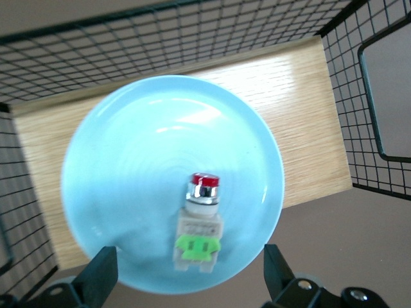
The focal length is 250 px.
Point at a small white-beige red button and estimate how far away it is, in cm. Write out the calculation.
Pixel: (200, 221)
Endpoints: (195, 265), (206, 174)
Size in pixels = √((206 − 195)² + (265 − 174)²) = 92 px
Real size ≈ 7.6 cm
Depth = focal length × real size / size in pixels = 250 × 7.6 / 92 = 20.7 cm
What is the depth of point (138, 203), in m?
0.222
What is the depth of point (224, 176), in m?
0.230
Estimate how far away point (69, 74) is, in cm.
18.7
